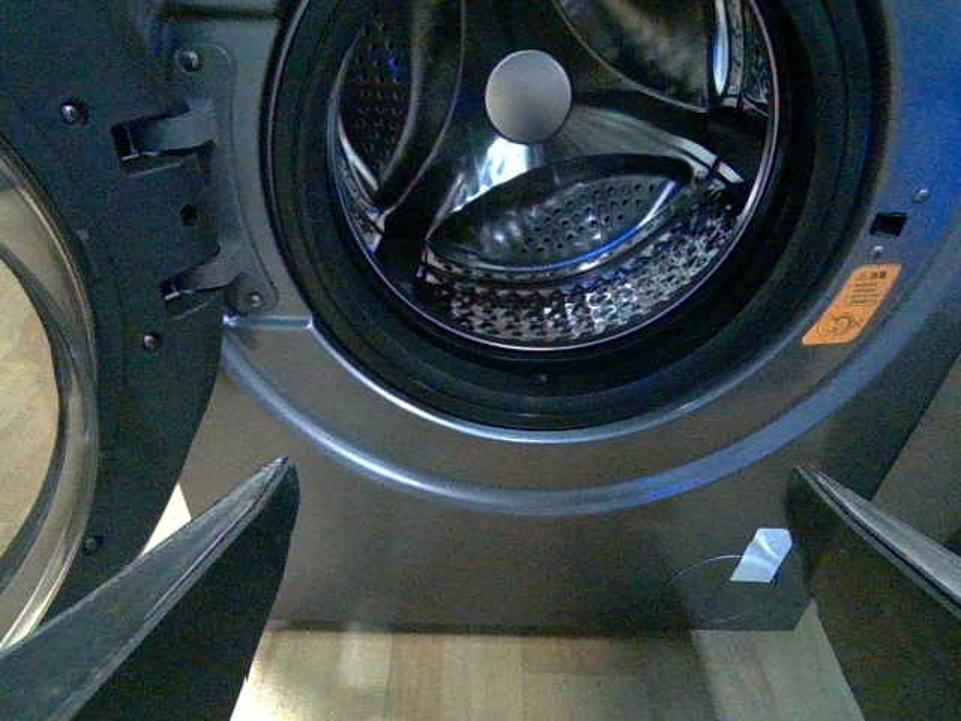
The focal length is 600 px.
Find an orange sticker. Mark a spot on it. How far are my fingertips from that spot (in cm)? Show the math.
Where the fingertips would meet: pixel (540, 478), depth ≈ 10.2 cm
Orange sticker: pixel (868, 284), depth ≈ 39.7 cm
Forward = object depth − fingertip depth = 39.7 − 10.2 = 29.5 cm
Right of the fingertips ≈ 24.9 cm
Down from the fingertips ≈ -7.5 cm
Straight-line distance = √(forward² + right² + down²) = √(29.5² + 24.9² + (-7.5)²) = 39.3 cm
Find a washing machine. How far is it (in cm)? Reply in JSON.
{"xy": [482, 371], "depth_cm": 50.0}
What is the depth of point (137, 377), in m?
0.328
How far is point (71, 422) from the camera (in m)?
0.263
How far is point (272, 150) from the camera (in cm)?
35.6
